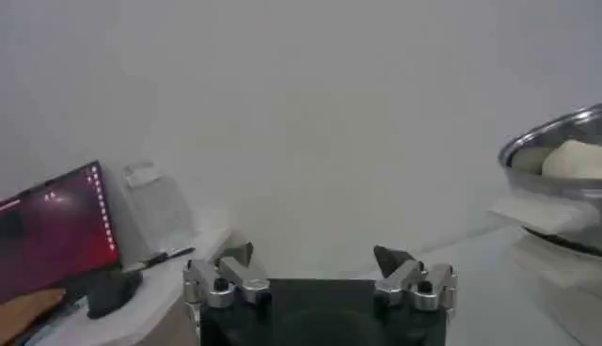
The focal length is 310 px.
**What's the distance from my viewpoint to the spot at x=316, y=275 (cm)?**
around 71.3 cm

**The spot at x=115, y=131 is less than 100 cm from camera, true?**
yes

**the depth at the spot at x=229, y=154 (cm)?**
around 67.4 cm

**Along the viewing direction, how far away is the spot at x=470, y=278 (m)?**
around 0.535 m

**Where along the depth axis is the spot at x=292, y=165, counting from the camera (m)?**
around 0.663 m

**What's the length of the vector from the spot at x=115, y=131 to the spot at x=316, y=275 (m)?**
around 0.561 m

